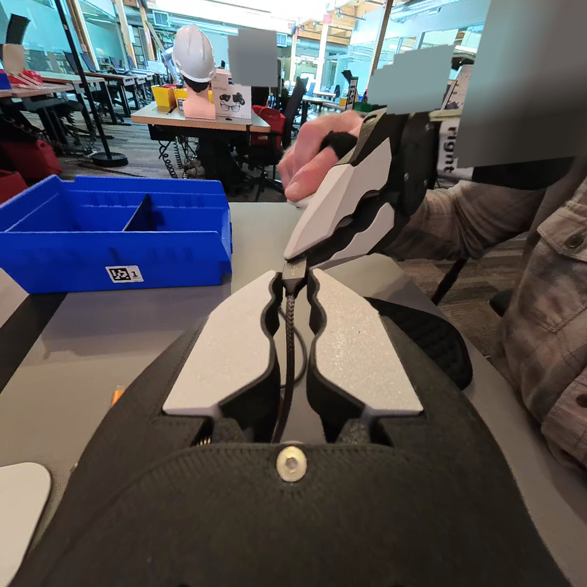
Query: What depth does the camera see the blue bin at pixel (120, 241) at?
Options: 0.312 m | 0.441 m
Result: 0.312 m
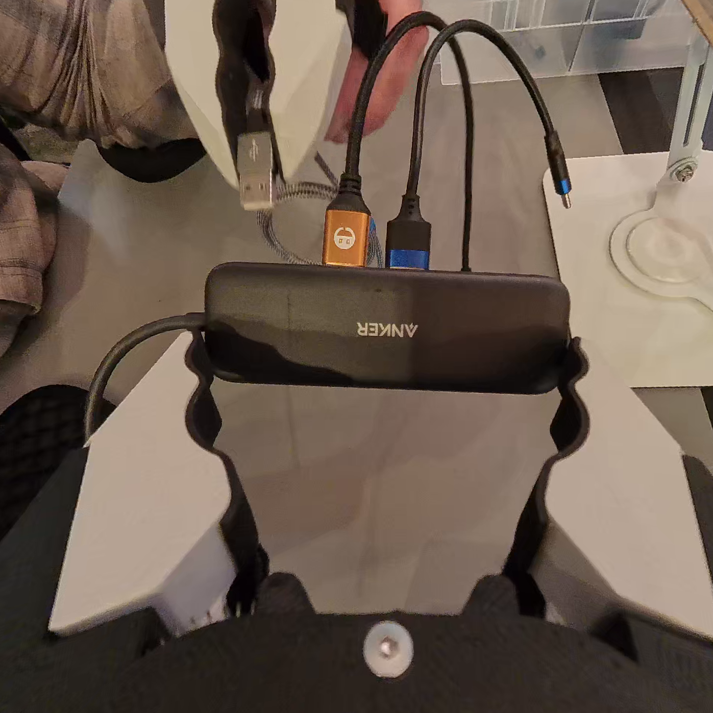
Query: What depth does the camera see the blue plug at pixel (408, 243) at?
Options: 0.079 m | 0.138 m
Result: 0.138 m
